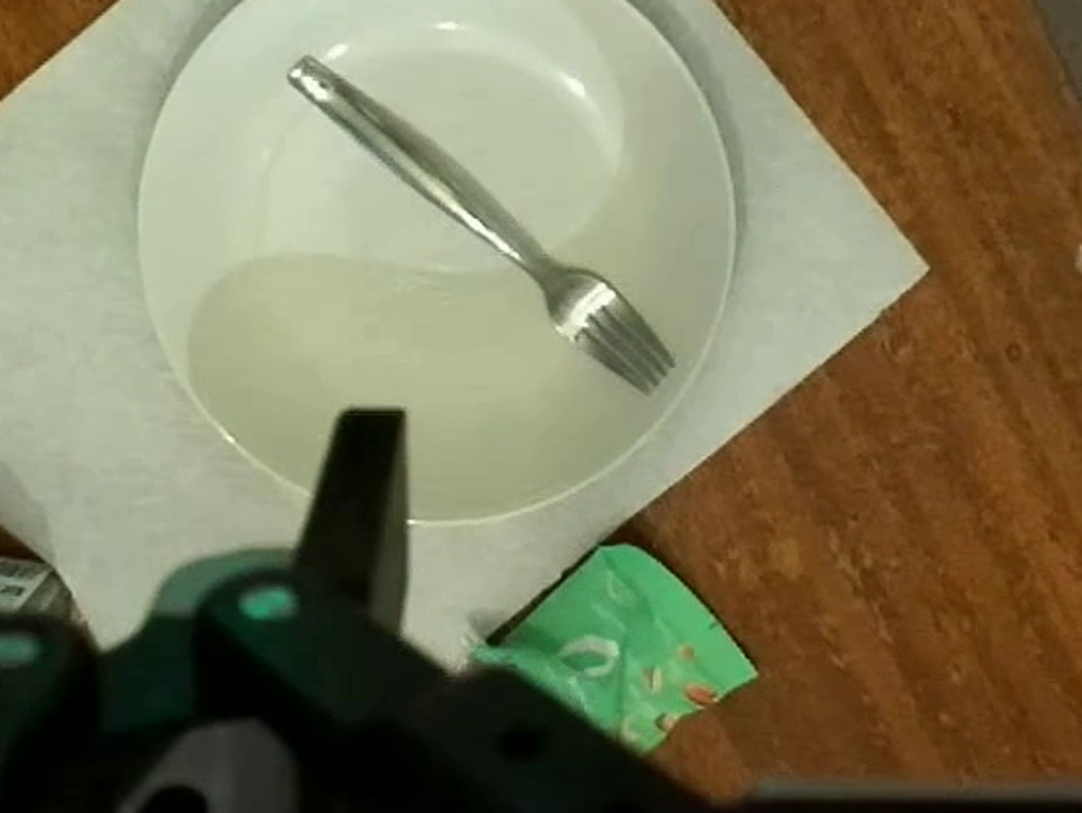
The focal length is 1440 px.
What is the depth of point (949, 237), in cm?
56.6
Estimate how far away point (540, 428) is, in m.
0.554
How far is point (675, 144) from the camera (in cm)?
53.6
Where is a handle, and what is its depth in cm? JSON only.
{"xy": [431, 172], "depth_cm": 53.9}
